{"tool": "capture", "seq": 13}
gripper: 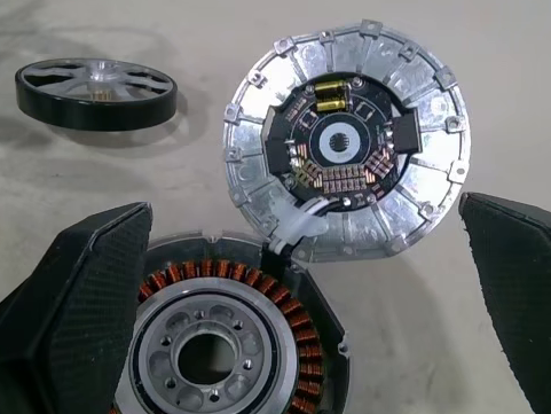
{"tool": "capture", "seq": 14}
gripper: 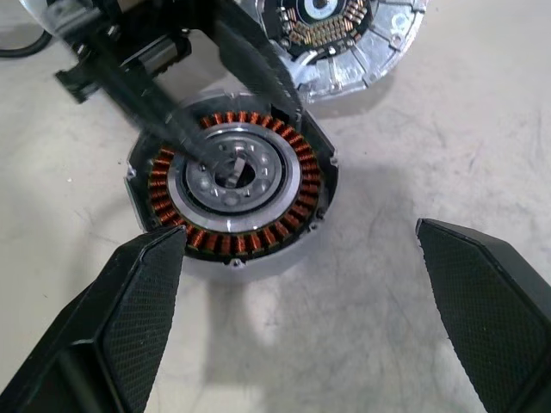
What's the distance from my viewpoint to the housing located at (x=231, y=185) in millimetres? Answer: 151
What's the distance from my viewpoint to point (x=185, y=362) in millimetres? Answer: 133
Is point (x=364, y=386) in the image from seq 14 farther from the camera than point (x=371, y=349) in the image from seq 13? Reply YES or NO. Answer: NO
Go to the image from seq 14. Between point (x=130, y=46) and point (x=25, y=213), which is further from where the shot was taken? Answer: point (x=25, y=213)
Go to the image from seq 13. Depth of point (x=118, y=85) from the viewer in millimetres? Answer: 248
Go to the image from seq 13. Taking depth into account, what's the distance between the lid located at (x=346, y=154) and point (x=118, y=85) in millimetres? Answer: 163
